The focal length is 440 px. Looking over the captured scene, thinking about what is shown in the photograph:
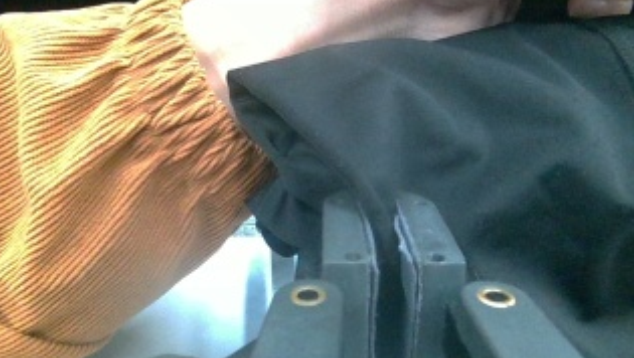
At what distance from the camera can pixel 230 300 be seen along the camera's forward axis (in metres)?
0.279

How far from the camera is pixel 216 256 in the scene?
304 mm

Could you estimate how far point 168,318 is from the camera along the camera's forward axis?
0.882ft

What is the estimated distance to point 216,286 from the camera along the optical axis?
286 mm

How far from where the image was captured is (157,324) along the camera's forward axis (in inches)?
10.46

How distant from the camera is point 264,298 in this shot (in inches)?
11.03

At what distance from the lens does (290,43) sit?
0.151 m

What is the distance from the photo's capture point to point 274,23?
0.152m
